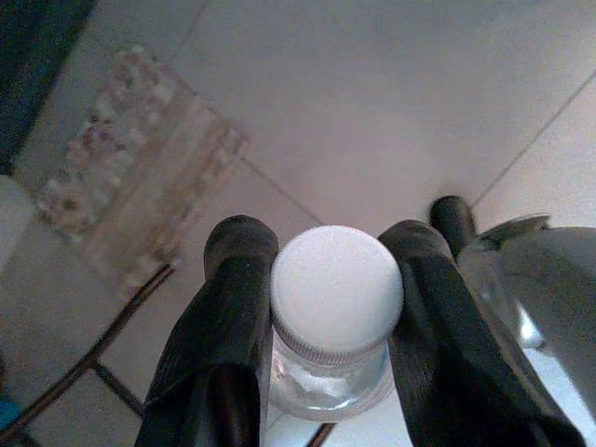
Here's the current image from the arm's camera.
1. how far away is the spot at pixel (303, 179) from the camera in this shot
25.8 inches
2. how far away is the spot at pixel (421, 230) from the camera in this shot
3.6 inches
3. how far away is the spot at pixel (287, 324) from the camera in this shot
2.9 inches
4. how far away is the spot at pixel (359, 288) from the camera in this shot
3.0 inches
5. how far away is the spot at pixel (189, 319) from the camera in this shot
2.6 inches
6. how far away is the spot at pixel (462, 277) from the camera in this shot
2.8 inches
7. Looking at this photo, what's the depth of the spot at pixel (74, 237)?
31.1 inches
